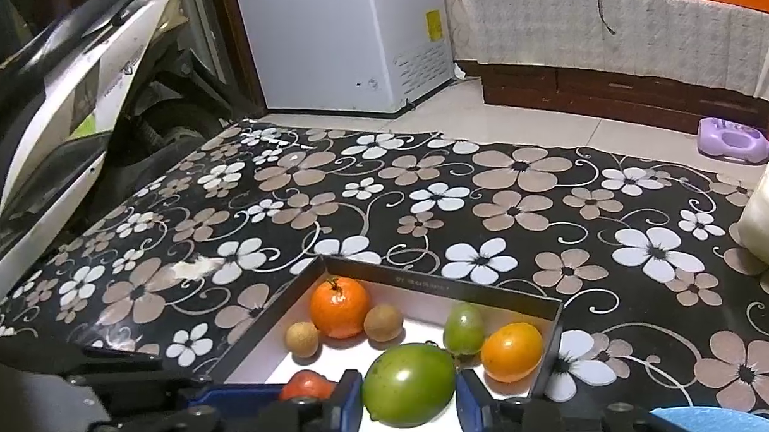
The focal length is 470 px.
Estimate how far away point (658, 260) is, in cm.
33.0
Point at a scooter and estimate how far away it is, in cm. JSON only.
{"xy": [57, 138], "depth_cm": 84.7}
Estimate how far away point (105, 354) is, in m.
0.173
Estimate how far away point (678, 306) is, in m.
0.290
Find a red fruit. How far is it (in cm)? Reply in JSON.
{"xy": [316, 383], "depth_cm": 25.3}
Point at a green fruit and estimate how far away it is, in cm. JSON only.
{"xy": [411, 383], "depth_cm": 13.8}
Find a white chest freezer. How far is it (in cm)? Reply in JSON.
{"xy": [341, 4], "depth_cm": 166.1}
